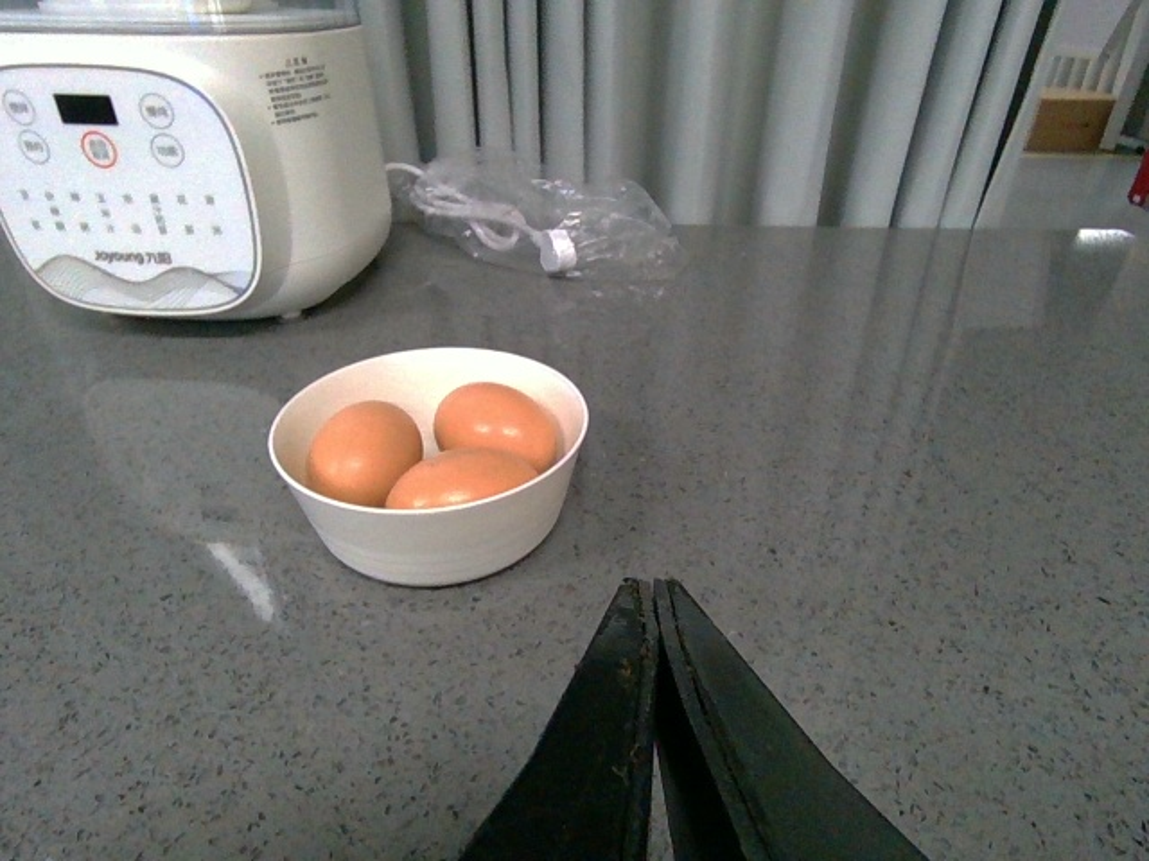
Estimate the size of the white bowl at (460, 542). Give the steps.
Actual span ≈ 10.4 cm
Edge pixels: (275, 467), (573, 467)
Span in pixels = 573 - 275 = 298 px
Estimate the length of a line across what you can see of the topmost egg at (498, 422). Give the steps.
Actual span ≈ 5.2 cm
Edge pixels: (438, 408), (557, 437)
Span in pixels = √((557 - 438)² + (437 - 408)²) = 122 px
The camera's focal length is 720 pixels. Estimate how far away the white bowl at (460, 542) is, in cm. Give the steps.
Distance = focal length × actual span / span in pixels = 720 × 10.4 / 298 = 25.1 cm
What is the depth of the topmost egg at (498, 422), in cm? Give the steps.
Distance = focal length × actual span / span in pixels = 720 × 5.2 / 122 = 30.7 cm
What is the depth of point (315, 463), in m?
0.266
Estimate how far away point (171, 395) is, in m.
0.383
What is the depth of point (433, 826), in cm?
18.6
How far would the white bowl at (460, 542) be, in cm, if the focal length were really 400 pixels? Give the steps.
Distance = focal length × actual span / span in pixels = 400 × 10.4 / 298 = 14.0 cm
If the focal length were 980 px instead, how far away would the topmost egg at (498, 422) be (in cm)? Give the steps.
Distance = focal length × actual span / span in pixels = 980 × 5.2 / 122 = 41.8 cm
